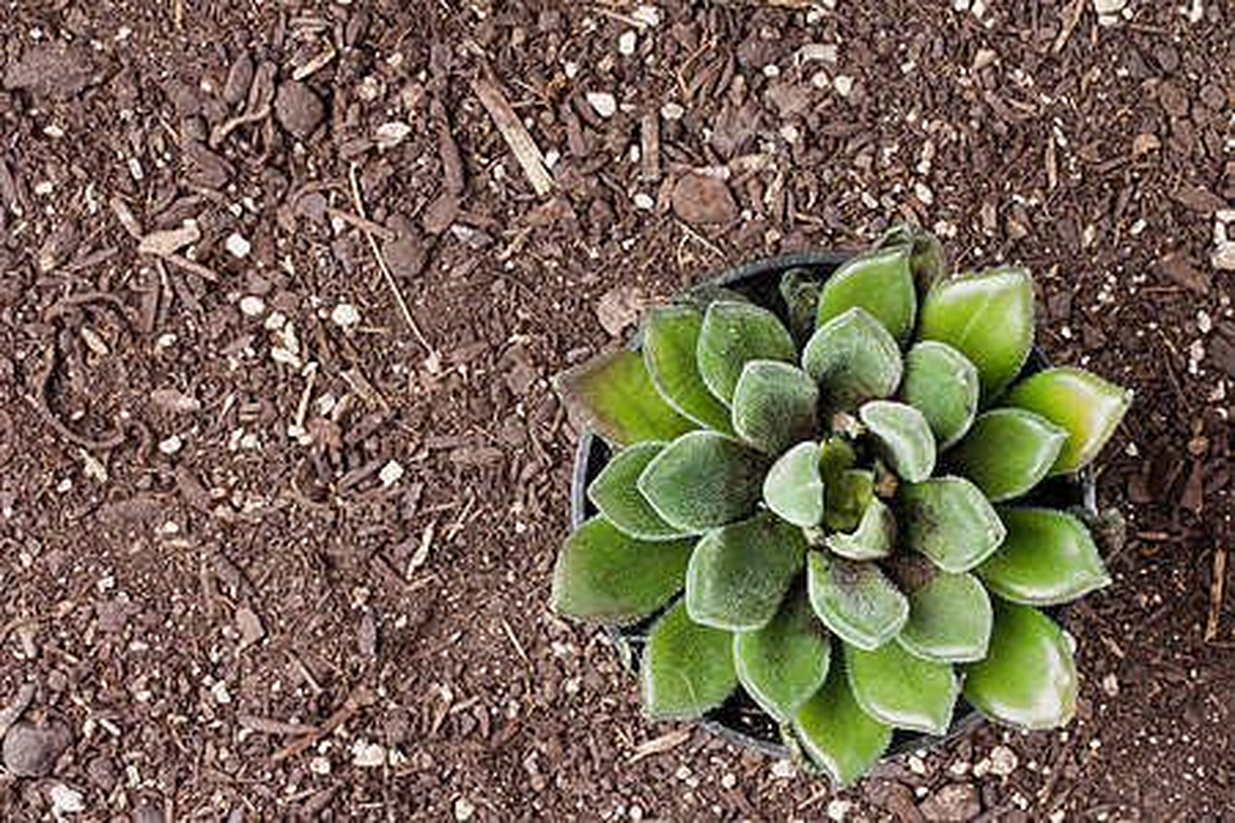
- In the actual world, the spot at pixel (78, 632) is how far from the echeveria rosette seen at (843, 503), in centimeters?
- 21.9 centimeters
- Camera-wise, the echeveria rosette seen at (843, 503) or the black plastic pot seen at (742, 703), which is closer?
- the echeveria rosette
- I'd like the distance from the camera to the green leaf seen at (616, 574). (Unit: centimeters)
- 34.3 centimeters
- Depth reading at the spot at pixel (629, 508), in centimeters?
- 33.1 centimeters
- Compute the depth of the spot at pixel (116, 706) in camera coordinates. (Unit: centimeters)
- 45.5 centimeters
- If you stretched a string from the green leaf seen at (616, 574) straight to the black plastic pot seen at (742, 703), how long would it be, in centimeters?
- 6.4 centimeters
